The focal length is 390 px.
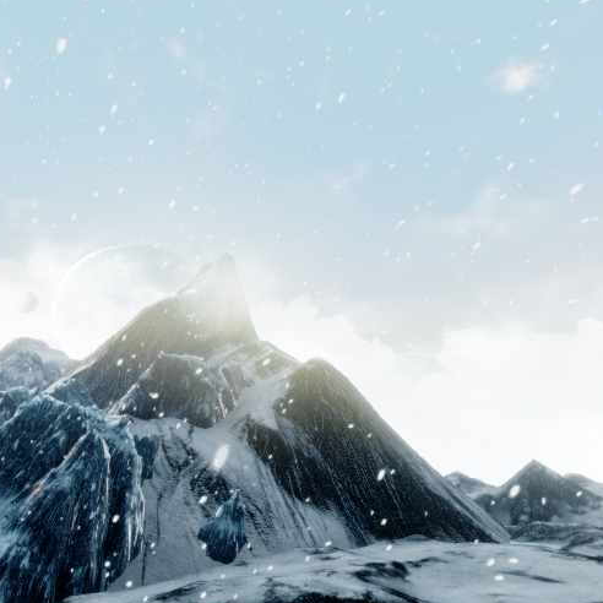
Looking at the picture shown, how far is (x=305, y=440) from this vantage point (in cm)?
1948

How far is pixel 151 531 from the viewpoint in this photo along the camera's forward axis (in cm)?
1236

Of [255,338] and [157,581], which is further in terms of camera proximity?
[255,338]

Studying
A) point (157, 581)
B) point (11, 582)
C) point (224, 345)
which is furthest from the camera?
point (224, 345)

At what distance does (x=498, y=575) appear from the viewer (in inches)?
406

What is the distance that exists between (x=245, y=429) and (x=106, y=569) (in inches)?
376

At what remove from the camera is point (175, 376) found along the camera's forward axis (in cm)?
2192

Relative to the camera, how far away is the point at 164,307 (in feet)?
143

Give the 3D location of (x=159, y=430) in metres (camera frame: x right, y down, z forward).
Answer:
(-6.81, 6.34, 18.16)

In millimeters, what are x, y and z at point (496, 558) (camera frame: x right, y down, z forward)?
(5891, 7867, 11710)

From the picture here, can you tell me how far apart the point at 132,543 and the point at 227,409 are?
34.2 ft

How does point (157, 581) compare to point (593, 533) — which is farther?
point (593, 533)

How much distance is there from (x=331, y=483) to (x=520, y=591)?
921 cm

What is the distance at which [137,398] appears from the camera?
796 inches

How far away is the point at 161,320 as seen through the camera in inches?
1626

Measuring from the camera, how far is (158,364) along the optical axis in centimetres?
2191

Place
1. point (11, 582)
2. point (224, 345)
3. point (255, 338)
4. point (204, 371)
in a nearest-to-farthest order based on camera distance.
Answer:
point (11, 582) → point (204, 371) → point (224, 345) → point (255, 338)

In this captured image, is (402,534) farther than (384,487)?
No

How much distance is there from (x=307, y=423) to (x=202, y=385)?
20.2ft

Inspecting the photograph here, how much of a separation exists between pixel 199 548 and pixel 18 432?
299 inches

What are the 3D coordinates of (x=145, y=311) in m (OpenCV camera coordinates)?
(-17.49, 1.52, 42.91)

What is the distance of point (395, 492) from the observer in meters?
18.4

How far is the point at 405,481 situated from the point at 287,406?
23.6ft
